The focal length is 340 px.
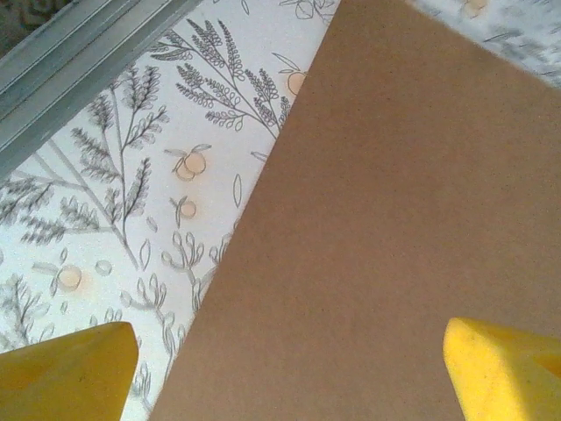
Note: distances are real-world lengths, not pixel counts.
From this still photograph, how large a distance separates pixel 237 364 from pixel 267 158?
0.091 meters

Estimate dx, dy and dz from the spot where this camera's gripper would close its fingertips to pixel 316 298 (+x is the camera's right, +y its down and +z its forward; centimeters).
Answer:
(1.3, 0.5, 5.9)

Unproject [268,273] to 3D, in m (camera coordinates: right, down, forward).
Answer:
(-0.007, 0.027, 0.150)

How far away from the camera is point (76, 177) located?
0.141m

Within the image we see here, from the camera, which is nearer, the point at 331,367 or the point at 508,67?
the point at 331,367

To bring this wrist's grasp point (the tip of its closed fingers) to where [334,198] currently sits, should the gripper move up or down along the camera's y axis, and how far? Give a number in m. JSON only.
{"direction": "up", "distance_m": 0.040}

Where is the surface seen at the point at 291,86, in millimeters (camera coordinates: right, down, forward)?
(4, -57, 157)

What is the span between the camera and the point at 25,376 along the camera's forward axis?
0.234 feet

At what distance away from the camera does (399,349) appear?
0.519 feet

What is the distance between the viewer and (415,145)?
0.165 m

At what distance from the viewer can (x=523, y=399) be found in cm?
6.4

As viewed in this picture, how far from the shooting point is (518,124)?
0.574 ft

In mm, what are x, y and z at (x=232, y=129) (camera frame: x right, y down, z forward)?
(-23, -36, 152)

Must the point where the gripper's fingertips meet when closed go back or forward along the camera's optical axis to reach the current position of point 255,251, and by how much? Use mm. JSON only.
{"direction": "forward", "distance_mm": 56}

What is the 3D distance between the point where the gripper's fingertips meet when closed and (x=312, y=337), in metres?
0.063

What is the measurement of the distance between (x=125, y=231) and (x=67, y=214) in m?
0.024

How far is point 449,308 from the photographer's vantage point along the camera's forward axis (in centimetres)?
16.3

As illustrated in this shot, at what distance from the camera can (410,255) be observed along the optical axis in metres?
0.161

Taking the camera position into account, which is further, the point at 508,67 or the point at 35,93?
the point at 508,67

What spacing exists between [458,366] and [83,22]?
18.8 centimetres

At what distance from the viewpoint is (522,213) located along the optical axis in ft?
0.566

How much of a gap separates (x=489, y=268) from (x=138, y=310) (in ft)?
0.543

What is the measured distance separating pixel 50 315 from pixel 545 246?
23.4 cm

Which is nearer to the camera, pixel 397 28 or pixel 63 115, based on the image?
pixel 63 115
